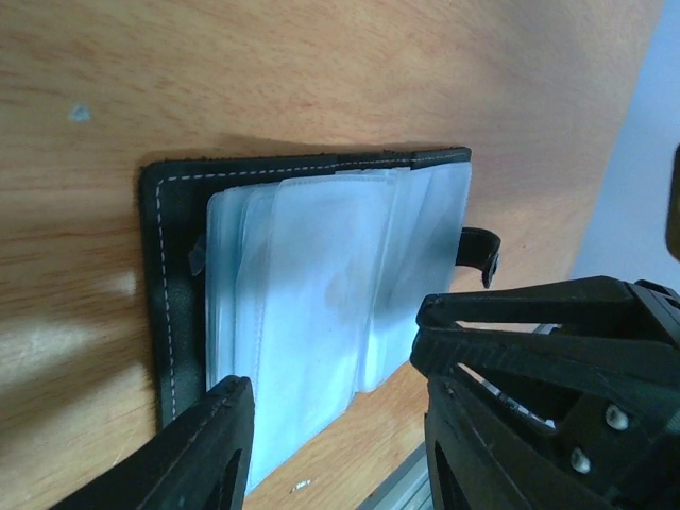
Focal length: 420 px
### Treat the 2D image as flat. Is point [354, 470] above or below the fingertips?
below

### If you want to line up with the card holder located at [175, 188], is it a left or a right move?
left

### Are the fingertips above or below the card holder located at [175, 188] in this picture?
below

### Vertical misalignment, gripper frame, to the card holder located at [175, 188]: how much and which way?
up 46 mm

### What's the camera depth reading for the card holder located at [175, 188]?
88 mm

